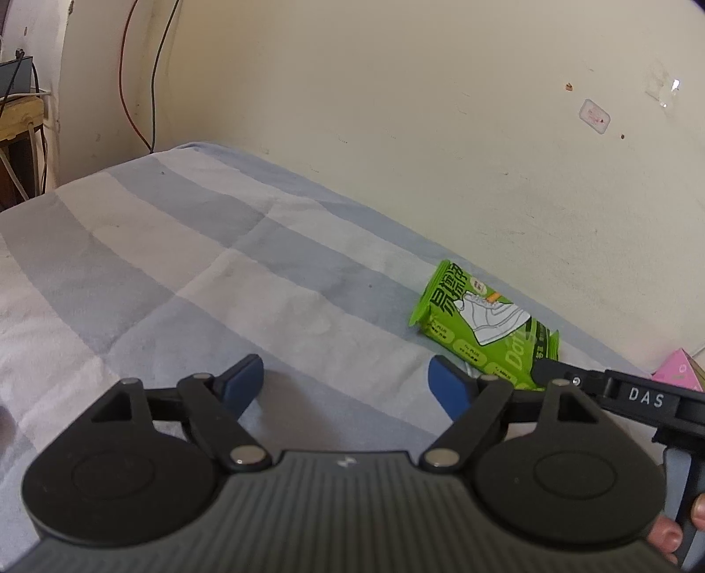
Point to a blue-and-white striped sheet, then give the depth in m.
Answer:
(198, 264), 0.201 m

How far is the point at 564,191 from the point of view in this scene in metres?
0.278

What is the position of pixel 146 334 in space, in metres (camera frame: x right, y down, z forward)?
(-0.104, 0.026, 0.150)

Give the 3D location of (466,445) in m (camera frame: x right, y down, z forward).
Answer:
(0.027, 0.036, 0.063)

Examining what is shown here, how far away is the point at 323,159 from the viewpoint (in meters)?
0.353

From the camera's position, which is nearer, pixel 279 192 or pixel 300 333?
pixel 300 333

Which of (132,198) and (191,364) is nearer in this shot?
(191,364)

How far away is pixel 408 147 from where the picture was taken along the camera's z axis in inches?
12.40

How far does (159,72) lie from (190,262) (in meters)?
0.355

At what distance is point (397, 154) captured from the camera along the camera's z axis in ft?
1.061

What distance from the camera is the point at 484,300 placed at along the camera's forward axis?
23.6 centimetres

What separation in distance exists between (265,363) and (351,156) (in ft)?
0.842

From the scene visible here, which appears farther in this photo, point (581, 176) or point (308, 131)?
point (308, 131)

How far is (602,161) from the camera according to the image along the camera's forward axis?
24.3cm

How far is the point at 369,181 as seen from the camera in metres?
0.349

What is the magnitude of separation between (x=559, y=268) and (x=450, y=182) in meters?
0.162

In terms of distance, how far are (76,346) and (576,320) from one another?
481 mm

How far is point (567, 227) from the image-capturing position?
0.294 meters
